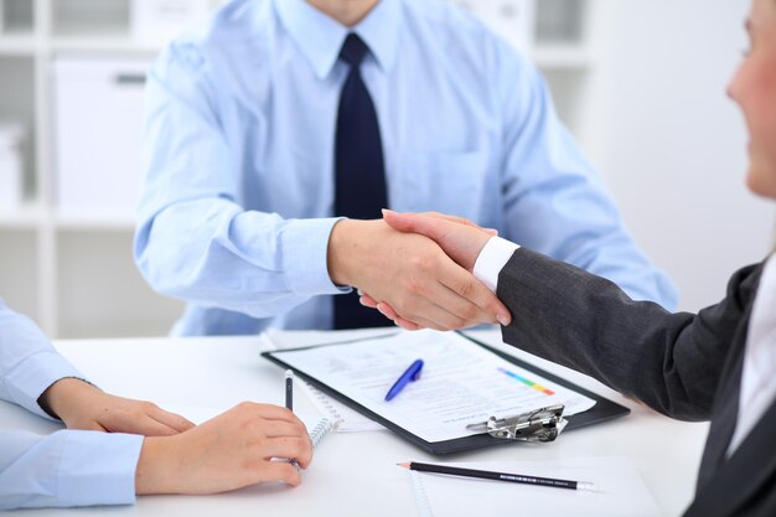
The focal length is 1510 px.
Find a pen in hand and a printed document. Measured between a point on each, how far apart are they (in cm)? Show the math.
Pen in hand: pixel (290, 402), depth ≈ 143.6 cm
Printed document: pixel (438, 386), depth ≈ 154.9 cm
Offset in the image plane ≈ 14.4 cm
Depth offset = 154.9 - 143.6 = 11.3 cm
Straight-line distance = sqrt(offset in the image plane^2 + depth offset^2) = sqrt(14.4^2 + 11.3^2) = 18.3 cm
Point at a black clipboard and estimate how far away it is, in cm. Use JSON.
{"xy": [465, 441], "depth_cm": 140.0}
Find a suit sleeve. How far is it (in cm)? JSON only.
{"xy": [624, 332], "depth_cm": 138.0}
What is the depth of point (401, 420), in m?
1.449
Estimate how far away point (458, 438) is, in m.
1.406
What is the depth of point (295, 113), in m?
1.993
